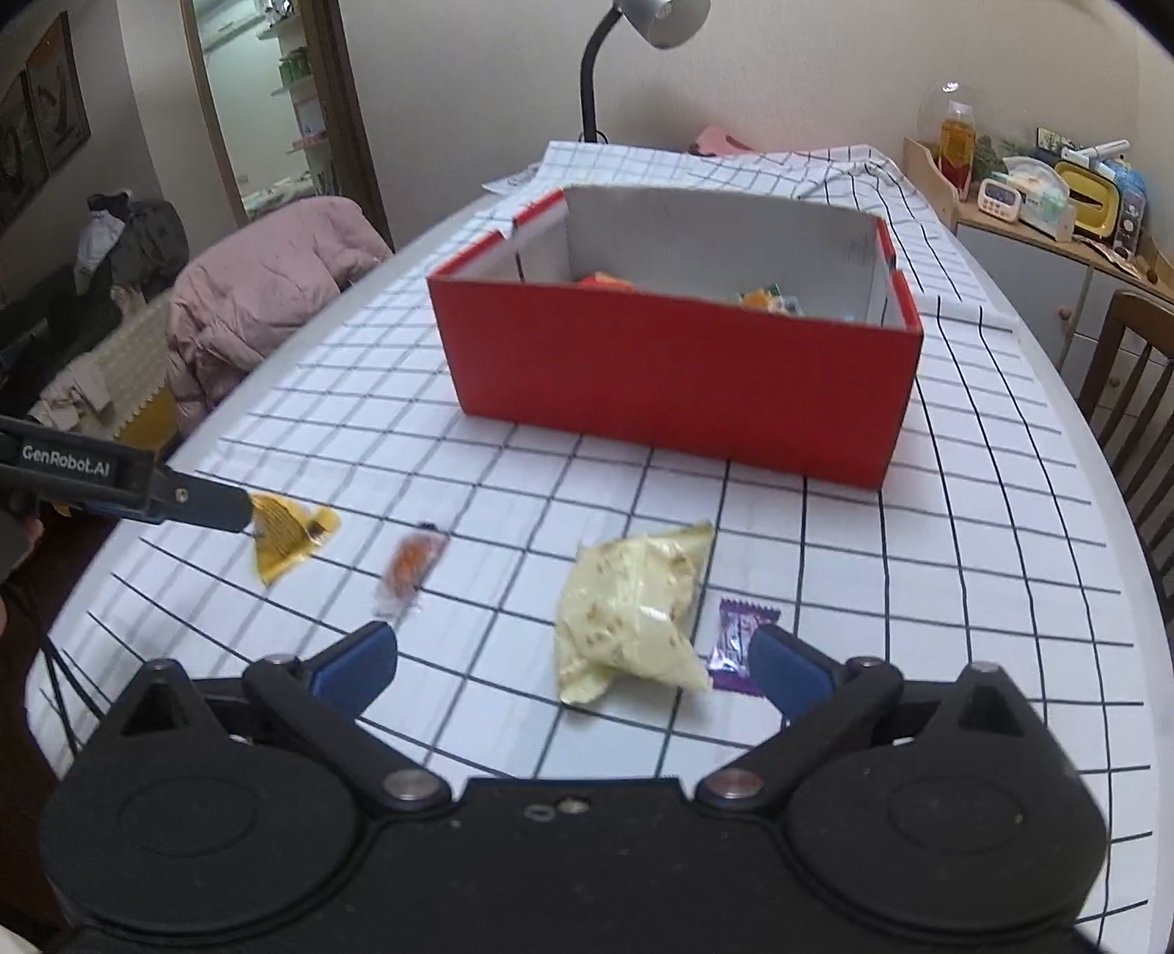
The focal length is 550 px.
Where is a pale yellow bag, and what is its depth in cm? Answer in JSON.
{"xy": [634, 613], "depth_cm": 21.4}
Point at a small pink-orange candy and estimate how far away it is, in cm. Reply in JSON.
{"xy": [412, 565], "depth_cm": 27.7}
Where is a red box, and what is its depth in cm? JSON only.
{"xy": [682, 382], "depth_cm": 28.7}
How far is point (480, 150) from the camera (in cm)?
108.0
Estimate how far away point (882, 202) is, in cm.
65.3
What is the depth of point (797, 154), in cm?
78.2
